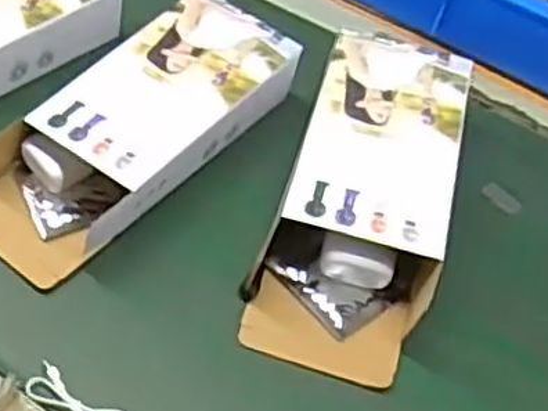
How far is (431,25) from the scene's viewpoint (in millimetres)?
698

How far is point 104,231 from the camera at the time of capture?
51.1cm

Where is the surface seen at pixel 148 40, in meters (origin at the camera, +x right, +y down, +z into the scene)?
(-0.089, -0.118, 0.597)

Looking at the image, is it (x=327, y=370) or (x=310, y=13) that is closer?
(x=327, y=370)

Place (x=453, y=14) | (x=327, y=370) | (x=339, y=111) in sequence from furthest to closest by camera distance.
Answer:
(x=453, y=14) > (x=339, y=111) > (x=327, y=370)

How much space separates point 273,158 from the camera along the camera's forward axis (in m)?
0.618

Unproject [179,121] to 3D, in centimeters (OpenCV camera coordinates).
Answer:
(-6.3, -5.6, 55.6)

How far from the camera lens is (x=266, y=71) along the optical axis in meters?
0.597

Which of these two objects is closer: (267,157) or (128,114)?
(128,114)

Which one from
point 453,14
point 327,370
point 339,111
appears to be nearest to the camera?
point 327,370

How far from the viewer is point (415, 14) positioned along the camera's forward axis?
699 mm

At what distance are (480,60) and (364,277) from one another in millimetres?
235

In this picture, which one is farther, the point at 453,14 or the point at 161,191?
the point at 453,14

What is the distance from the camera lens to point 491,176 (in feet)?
2.073

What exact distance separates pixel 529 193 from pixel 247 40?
222 millimetres

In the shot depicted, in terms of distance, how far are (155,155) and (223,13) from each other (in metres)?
0.148

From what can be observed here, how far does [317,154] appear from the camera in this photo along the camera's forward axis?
1.830ft

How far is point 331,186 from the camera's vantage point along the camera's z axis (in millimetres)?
543

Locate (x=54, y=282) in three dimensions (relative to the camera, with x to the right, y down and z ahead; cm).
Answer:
(-13.6, 4.8, 51.2)

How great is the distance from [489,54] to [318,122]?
18.3cm

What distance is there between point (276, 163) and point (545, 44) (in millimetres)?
215

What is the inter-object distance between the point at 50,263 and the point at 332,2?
1.183ft

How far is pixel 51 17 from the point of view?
1.973 feet
